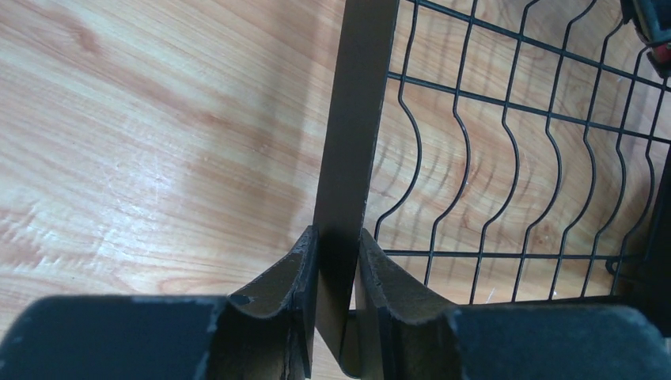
<question>Work out how far point (583, 243) is from point (390, 16). Report lengths in meters.</question>
<answer>0.262m</answer>
<question>Work out how far point (137, 142) is from point (307, 210). Report lengths in meters.</question>
<answer>0.087m</answer>
<question>Work out how far point (378, 232) is from point (518, 246). Report lengths in meters.</question>
<answer>0.119m</answer>
<question>Is it point (137, 142) or point (378, 232) that's closer to the camera?</question>
<answer>point (137, 142)</answer>
<question>From the camera, how far is point (307, 210)? Report lengths in meters.</question>
<answer>0.187m</answer>
<question>does point (390, 16) exceed 0.3m in distance from the camera
Answer yes or no.</question>
<answer>no</answer>
